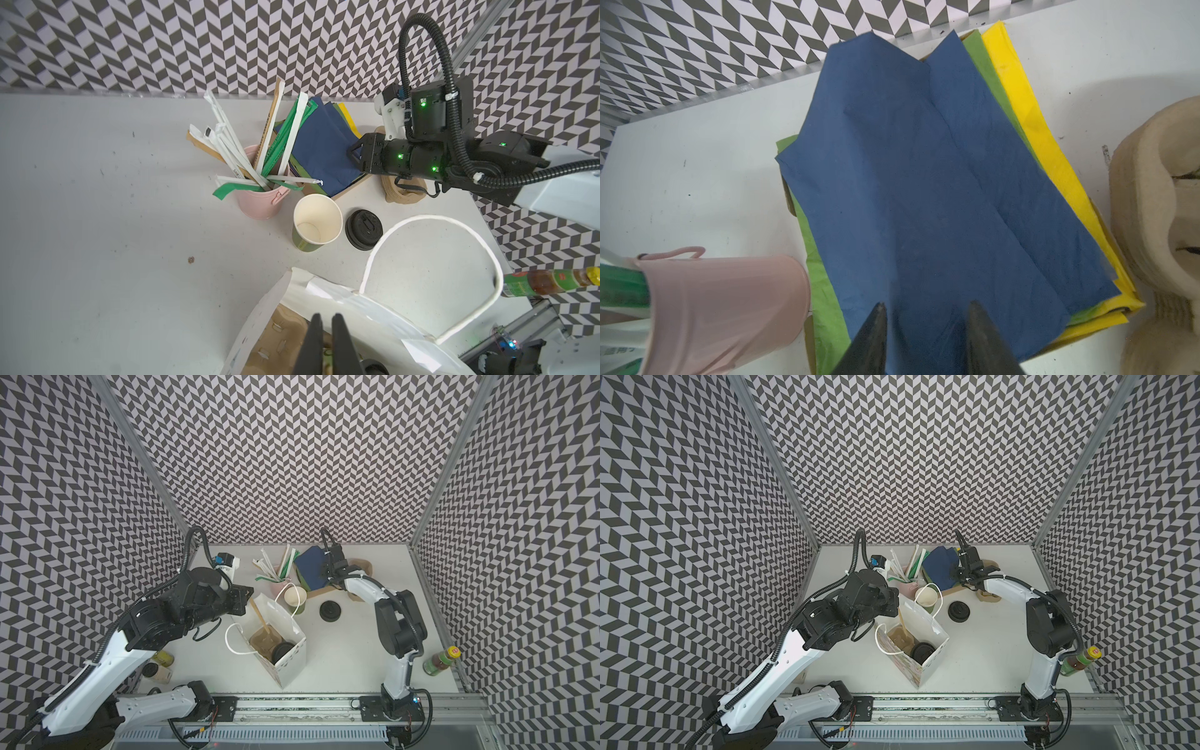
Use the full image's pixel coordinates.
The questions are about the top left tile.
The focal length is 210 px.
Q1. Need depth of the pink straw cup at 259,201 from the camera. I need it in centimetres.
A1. 38.9 cm

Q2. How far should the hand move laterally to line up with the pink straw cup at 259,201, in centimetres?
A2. Left 10.8 cm

